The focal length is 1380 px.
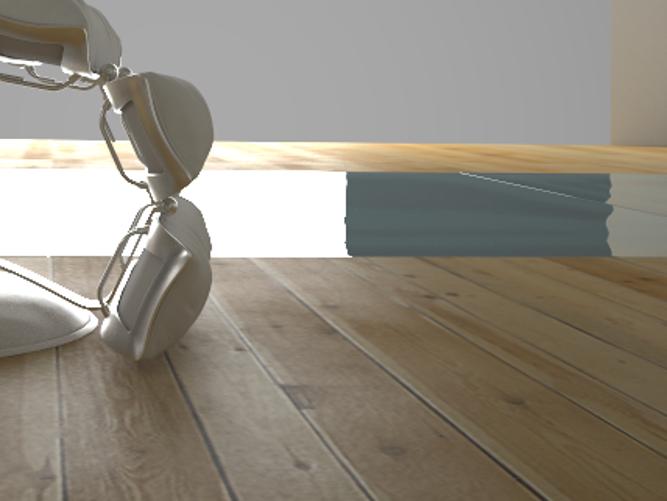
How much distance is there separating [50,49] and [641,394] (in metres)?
0.66

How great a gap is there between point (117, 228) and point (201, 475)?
1.77m

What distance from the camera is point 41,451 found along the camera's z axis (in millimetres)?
1088

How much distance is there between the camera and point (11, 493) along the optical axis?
98 centimetres

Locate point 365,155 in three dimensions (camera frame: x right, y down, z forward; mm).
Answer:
(139, -419, 6129)

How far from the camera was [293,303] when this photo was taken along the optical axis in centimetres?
187

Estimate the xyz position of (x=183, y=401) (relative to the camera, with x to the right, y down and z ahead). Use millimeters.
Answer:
(-138, 137, 1277)

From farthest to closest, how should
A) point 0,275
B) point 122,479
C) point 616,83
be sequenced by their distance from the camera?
point 616,83
point 0,275
point 122,479

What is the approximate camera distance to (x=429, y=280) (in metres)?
2.14

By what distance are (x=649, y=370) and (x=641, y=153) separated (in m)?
5.45

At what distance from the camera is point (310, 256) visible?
2.39 metres

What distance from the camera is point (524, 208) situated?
3.49 meters

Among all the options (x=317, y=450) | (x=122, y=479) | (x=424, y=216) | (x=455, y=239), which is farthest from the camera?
(x=424, y=216)

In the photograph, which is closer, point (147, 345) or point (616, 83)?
point (147, 345)

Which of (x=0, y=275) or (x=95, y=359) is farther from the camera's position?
(x=0, y=275)

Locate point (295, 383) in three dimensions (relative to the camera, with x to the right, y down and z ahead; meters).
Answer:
(-0.04, 0.13, 1.37)

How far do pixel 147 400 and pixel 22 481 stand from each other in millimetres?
277

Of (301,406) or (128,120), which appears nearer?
(301,406)

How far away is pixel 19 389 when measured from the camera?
1.30m

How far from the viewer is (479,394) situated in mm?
1356

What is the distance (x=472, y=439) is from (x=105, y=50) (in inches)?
26.8

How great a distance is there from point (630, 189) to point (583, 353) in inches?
108

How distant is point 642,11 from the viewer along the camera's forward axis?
7.77 meters
